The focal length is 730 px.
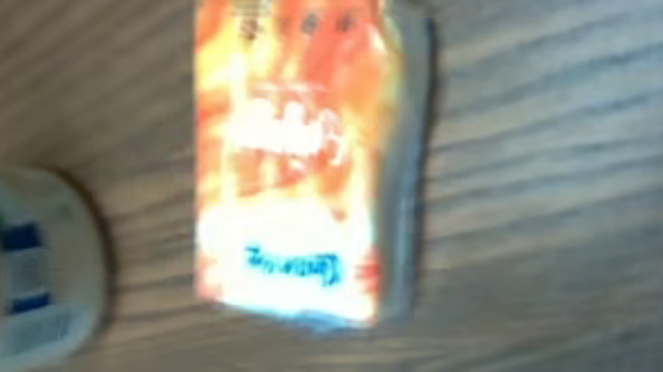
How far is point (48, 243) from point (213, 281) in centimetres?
5.7

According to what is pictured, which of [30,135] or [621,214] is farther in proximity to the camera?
[30,135]

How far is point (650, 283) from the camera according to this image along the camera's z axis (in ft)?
0.525

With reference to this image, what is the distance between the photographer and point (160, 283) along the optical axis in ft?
0.723

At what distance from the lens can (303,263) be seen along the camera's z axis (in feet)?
0.554

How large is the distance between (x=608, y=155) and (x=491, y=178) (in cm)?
2.6

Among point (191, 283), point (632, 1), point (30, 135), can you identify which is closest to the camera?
point (632, 1)

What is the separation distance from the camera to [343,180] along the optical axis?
162 millimetres

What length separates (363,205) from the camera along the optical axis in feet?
0.526

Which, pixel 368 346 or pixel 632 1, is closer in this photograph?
pixel 632 1

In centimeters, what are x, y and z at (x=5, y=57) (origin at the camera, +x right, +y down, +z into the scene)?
(-11.0, -4.3, 24.3)

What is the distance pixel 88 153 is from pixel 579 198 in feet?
0.485

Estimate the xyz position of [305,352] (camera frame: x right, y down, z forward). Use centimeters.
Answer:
(-0.7, 4.7, 19.9)

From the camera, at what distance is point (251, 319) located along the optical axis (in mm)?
207

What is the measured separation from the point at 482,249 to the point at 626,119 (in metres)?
0.043

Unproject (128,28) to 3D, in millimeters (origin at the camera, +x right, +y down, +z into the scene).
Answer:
(-61, -47, 219)

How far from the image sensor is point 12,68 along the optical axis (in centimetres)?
24.2

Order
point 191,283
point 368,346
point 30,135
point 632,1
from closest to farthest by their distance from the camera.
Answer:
point 632,1
point 368,346
point 191,283
point 30,135

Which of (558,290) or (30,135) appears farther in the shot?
(30,135)

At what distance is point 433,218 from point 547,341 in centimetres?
4.0

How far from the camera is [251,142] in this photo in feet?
0.565

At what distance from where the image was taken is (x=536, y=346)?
0.172m

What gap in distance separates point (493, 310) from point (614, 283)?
0.092 feet
